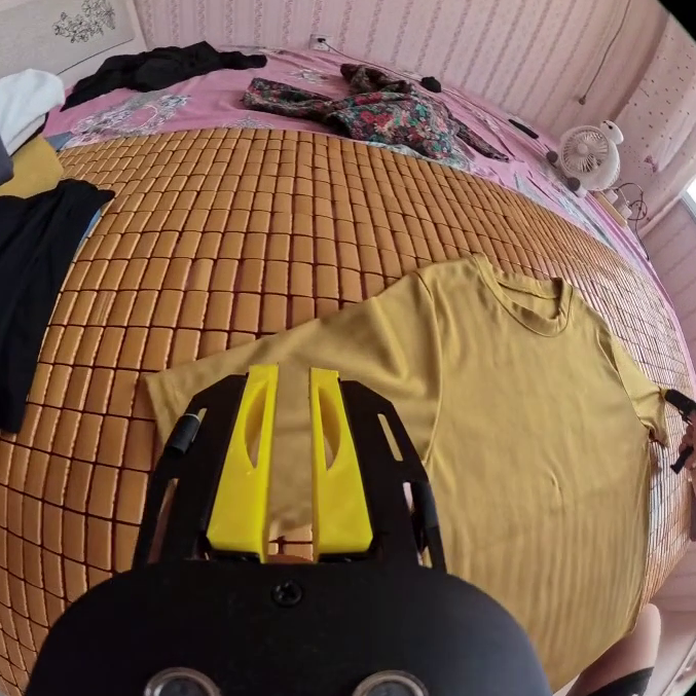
Between point (474, 165) and point (453, 319), what's closest to the camera?
Answer:
point (453, 319)
closer to camera: point (498, 277) or point (420, 304)?
Answer:
point (420, 304)
Compared to point (103, 464), how much farther from the lens is point (367, 111)?
Answer:
~0.271 m
Tell me the distance from the viewpoint to point (407, 234).
Answer:
~0.356 m
distance point (420, 304) and point (367, 111)
Answer:
~0.406 m
Measure the straight-line distance from point (453, 319) to point (103, 464).
Answer:
~0.359 m
